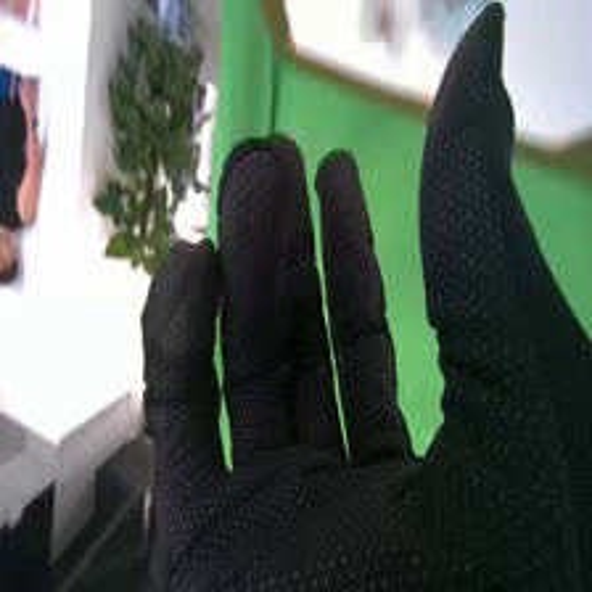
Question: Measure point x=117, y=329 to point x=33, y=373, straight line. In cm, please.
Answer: 71.5 cm

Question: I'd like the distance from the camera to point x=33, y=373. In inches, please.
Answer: 106.4 in

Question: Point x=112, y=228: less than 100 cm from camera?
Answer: No

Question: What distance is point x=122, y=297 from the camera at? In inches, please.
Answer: 125.3 in

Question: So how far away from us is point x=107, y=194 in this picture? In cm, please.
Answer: 270.1 cm

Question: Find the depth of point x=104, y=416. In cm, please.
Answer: 323.3 cm

